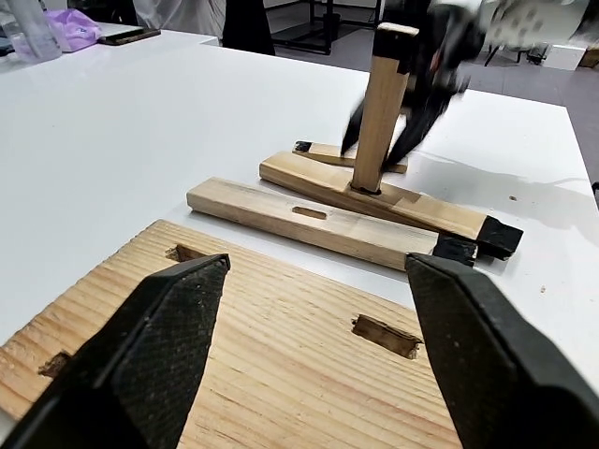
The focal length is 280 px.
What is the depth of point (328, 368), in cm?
14.8
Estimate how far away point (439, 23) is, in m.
0.200
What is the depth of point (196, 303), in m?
0.076
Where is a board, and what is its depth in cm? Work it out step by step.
Position in the image: (325, 182)
Edge pixels: (261, 163), (517, 244)
Span in pixels = √((517 - 261)² + (244 - 163)²) = 269 px
True span ≈ 24.3 cm
Depth = focal length × true span / span in pixels = 280 × 24.3 / 269 = 25.3 cm
